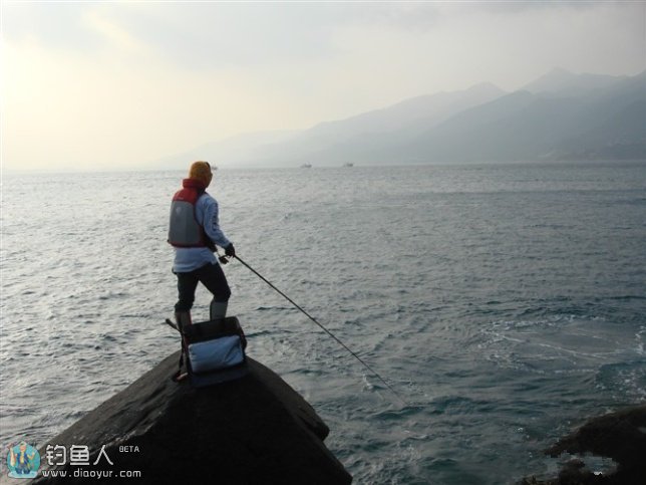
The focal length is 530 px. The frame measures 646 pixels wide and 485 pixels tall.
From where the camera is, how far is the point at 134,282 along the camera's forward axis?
88.4 ft

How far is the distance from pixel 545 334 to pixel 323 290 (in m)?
9.89

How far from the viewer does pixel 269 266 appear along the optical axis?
3025cm

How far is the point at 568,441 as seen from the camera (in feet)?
33.4

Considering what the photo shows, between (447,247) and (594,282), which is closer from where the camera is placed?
(594,282)

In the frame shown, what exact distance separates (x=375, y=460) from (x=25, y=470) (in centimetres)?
642

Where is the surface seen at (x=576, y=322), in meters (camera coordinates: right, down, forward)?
(8.63, 2.73, 18.01)

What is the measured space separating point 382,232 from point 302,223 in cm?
1124

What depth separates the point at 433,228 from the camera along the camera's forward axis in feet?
147

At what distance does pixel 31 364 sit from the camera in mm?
15742

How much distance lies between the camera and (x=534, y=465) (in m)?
9.70

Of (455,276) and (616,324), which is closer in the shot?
(616,324)

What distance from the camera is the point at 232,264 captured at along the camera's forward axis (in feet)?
103

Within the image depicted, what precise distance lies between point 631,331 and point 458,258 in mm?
14247

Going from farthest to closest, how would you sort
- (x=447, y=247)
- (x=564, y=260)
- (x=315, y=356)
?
1. (x=447, y=247)
2. (x=564, y=260)
3. (x=315, y=356)

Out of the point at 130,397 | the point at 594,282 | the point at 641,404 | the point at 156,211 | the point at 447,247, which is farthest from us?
the point at 156,211

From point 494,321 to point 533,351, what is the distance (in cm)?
307

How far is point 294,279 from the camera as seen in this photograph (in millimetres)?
26392

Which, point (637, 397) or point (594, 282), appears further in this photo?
point (594, 282)

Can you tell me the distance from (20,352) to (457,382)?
43.9 ft

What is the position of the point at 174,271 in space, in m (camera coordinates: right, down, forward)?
(-2.23, 0.44, 7.92)

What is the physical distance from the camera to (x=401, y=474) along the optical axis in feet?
32.3

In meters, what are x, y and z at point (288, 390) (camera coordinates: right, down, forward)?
(-0.54, 2.29, 8.20)
